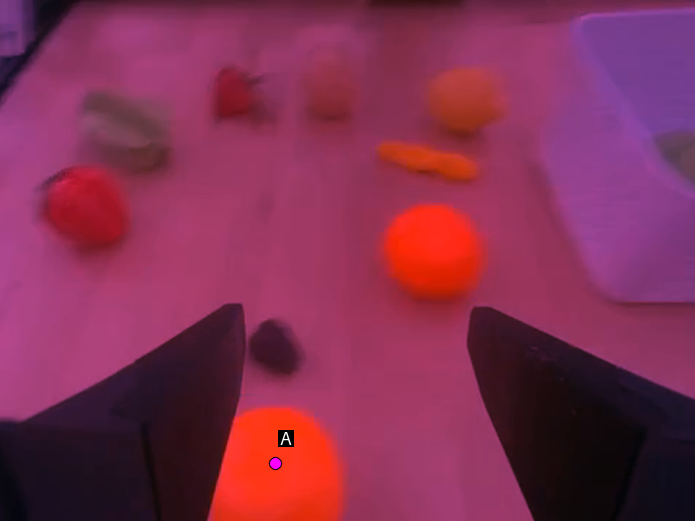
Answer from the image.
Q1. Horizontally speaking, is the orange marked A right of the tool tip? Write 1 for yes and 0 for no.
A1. 0

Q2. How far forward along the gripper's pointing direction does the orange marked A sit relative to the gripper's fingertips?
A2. That'd be 3.0 cm.

